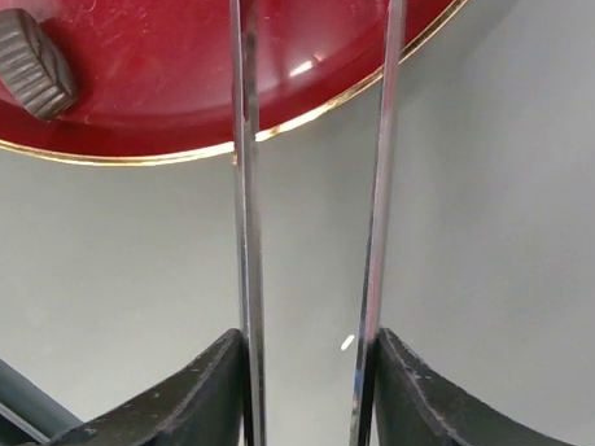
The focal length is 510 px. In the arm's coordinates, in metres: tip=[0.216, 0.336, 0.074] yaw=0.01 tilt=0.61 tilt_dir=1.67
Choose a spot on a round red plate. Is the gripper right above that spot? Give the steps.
Round red plate: pixel (138, 22)
Going straight down, the gripper lands at: (319, 280)
Gap right in the picture ~ -0.064 m
Gap up in the picture ~ 0.095 m
Picture right, in the arm's axes = (cos(yaw), sin(yaw)) = (cos(0.01), sin(0.01)) = (1.000, 0.010)
Picture up, in the arm's axes = (-sin(yaw), cos(yaw)) = (-0.010, 1.000)
Move = gap right * picture right + gap up * picture up = -0.064 * (1.000, 0.010) + 0.095 * (-0.010, 1.000) = (-0.065, 0.094) m
New position = tip + move = (0.216, 0.336) + (-0.065, 0.094) = (0.151, 0.430) m
Distance to move = sqrt((-0.065)**2 + 0.094**2) = 0.114 m
Lined up (within 0.02 m)? 0.114 >= 0.02, so no
